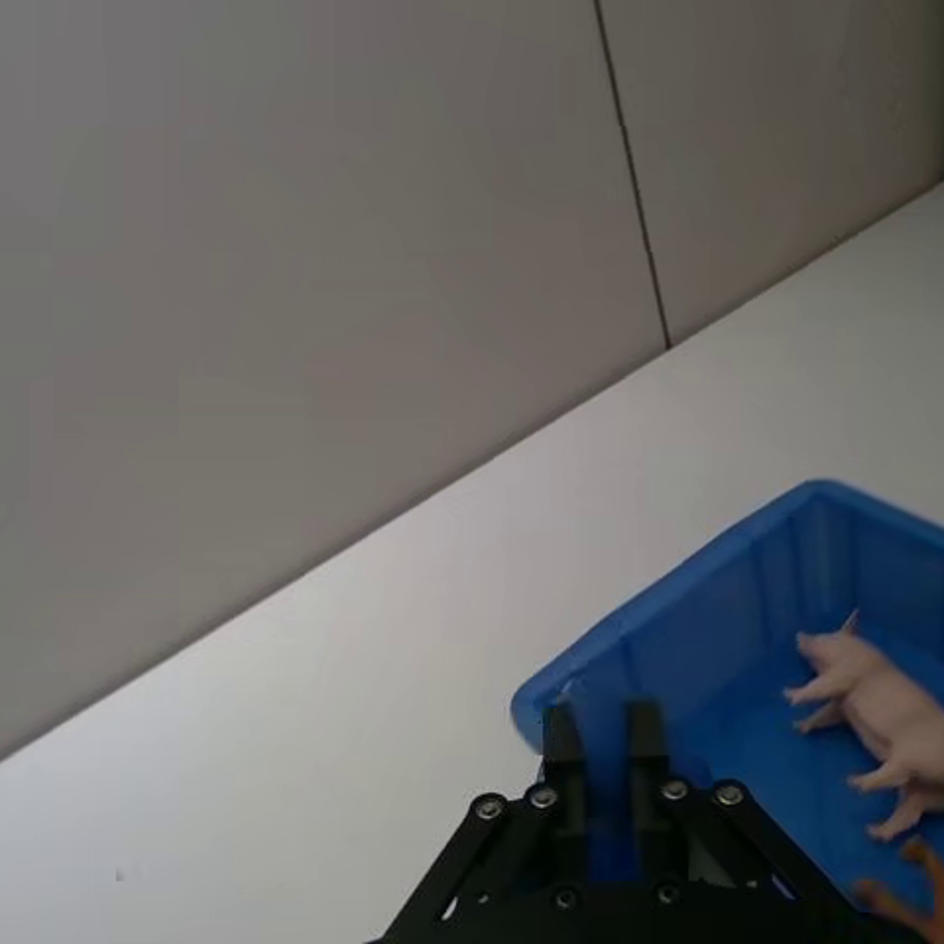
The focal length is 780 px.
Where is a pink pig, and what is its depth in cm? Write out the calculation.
Pixel: (921, 748)
Edges: (821, 635), (942, 810)
Size in the image = √((942 - 821)² + (810 - 635)²) = 213 px
True size ≈ 7.7 cm
Distance from the camera = focal length · true size / size in the image = 780 · 7.7 / 213 = 28.2 cm
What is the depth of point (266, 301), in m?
0.449
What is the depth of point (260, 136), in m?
0.424
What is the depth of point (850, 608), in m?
0.357
